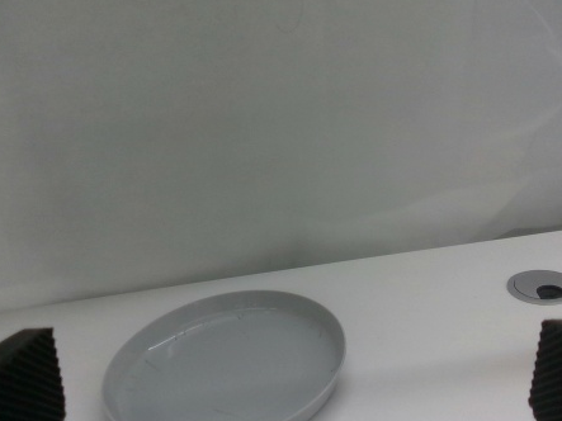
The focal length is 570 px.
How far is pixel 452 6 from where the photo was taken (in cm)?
54.4

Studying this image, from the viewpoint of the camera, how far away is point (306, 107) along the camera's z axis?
56.5cm

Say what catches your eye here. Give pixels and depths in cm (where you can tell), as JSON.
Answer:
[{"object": "grey bowl", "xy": [228, 367], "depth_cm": 45.4}, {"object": "round cable grommet", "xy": [544, 285]}]

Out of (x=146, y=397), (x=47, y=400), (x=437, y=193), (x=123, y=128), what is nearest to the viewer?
(x=47, y=400)

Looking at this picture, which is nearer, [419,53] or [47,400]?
[47,400]

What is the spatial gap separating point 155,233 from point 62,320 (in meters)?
0.12

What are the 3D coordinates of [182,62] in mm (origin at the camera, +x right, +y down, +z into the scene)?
(-92, -138, 536)

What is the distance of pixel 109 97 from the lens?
0.54m

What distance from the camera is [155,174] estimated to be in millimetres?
573

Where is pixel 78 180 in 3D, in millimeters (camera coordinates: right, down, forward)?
(-199, -29, 565)

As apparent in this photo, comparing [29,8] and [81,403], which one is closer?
[81,403]

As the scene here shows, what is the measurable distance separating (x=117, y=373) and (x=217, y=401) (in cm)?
9.1

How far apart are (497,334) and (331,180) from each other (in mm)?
226

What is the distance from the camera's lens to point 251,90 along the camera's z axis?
55.3cm

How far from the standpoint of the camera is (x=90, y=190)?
0.57 m

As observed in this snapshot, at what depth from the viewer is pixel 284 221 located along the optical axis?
0.61 metres

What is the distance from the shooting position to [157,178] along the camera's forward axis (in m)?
0.57

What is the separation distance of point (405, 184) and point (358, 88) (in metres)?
0.12
